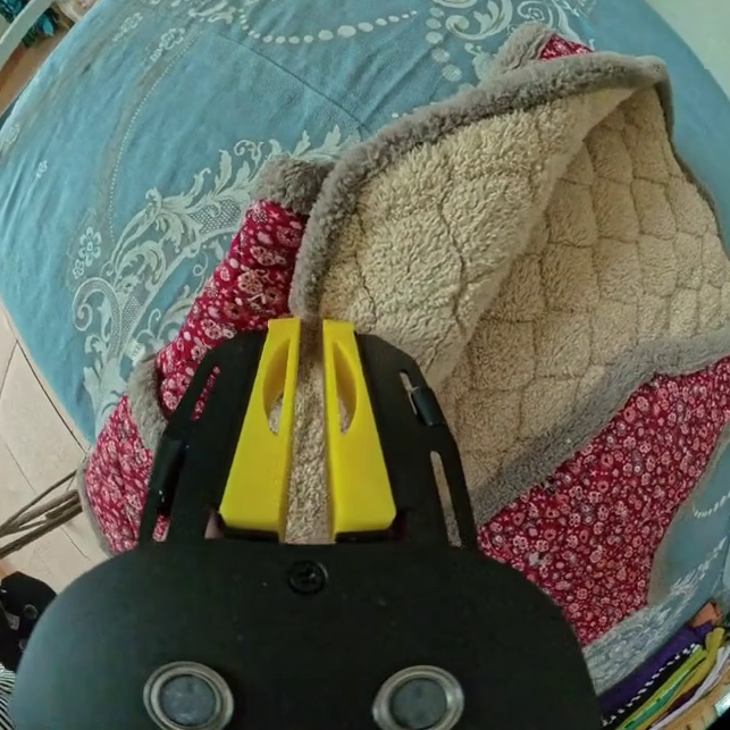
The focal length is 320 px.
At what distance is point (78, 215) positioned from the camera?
0.23 m

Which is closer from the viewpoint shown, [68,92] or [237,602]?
[237,602]

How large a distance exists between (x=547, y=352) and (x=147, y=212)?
0.37 meters

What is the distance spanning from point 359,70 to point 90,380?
40.8 cm

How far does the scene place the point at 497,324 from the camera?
0.738 ft

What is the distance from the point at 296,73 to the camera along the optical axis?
209mm

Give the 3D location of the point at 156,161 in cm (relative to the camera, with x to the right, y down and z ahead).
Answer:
(-19.7, -19.6, 22.2)

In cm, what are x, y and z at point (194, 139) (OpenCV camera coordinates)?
(-15.3, -21.1, 21.9)

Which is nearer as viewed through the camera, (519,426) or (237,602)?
(237,602)

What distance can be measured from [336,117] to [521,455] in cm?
31.3

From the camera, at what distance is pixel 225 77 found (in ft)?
0.68

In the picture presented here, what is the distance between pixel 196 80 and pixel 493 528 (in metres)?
0.50

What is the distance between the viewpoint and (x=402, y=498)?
69 mm

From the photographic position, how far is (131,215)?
0.23 m

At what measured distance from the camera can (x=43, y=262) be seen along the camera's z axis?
0.23 meters

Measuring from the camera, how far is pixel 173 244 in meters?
0.23

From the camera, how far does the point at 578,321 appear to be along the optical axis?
8.74 inches

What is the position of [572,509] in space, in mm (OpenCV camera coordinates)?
(182, 125, 233)

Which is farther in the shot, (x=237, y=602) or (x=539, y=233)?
(x=539, y=233)

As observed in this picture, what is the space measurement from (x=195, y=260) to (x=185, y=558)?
0.829 ft

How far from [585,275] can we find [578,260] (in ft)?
0.04
